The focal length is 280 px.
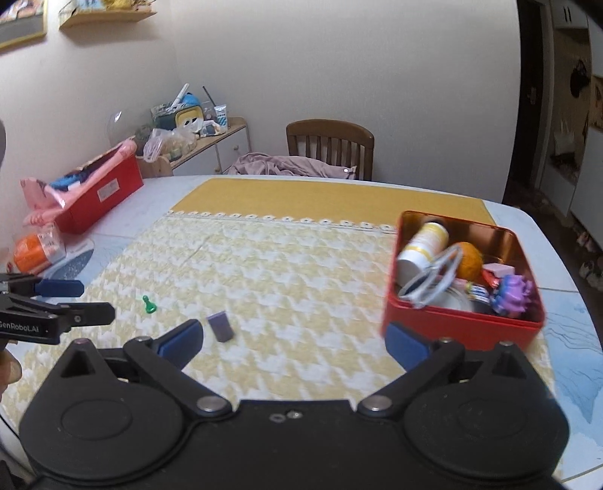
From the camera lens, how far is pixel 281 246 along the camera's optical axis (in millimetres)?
440

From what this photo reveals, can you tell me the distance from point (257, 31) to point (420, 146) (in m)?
0.90

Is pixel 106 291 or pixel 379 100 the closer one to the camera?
pixel 106 291

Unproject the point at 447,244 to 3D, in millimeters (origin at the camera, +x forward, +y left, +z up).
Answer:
(380, -229, 19)

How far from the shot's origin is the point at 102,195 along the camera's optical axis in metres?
0.62

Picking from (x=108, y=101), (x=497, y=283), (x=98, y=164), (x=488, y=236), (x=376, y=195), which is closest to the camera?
(x=497, y=283)

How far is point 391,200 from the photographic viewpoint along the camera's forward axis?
20.94 inches

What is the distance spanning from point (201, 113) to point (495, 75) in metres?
1.32

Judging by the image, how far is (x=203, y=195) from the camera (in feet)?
2.07

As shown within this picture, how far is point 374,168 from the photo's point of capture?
123.6 centimetres

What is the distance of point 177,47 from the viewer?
3.437ft

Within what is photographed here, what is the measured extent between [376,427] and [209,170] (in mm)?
1085

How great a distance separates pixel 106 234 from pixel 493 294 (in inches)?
29.14

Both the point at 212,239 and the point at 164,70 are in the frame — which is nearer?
the point at 212,239

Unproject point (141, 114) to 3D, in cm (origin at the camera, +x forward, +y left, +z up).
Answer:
(92.6, 63.9, 59.0)

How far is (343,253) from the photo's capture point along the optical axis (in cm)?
41.1

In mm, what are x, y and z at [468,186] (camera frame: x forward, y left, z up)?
(1134, -829, 338)

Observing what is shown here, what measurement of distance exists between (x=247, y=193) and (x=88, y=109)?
0.71m

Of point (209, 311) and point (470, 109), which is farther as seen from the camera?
point (470, 109)

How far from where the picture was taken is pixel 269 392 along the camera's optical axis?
249mm

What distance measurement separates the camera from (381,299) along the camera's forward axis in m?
0.33

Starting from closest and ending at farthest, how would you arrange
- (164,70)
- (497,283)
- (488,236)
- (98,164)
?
1. (497,283)
2. (488,236)
3. (98,164)
4. (164,70)

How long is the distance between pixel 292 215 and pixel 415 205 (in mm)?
241
